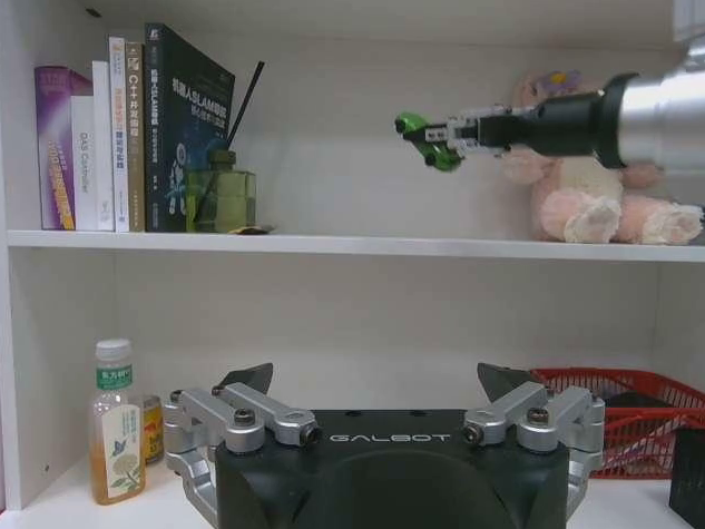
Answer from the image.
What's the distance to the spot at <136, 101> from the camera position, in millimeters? 546
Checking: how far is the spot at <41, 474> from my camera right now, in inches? 22.5
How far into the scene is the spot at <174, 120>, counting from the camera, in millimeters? 578
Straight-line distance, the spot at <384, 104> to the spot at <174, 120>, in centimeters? 33.9
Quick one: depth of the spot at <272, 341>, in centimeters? 76.6
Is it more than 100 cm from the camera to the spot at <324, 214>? No.
